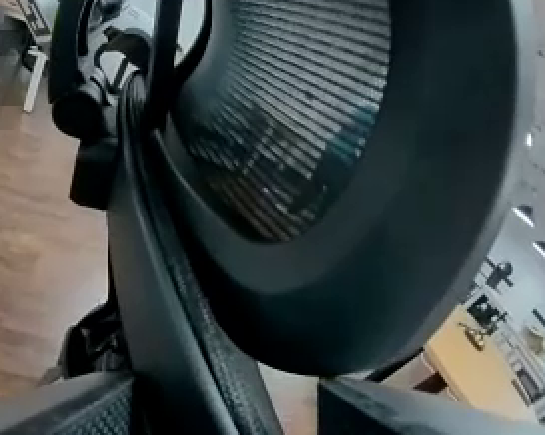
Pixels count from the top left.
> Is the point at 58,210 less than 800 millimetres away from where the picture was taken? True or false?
false
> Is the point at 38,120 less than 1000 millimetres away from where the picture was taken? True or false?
false
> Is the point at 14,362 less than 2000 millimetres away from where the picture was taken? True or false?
true
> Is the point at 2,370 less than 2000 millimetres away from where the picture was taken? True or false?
true
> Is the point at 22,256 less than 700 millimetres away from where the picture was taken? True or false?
false
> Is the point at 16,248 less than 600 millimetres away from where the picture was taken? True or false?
false
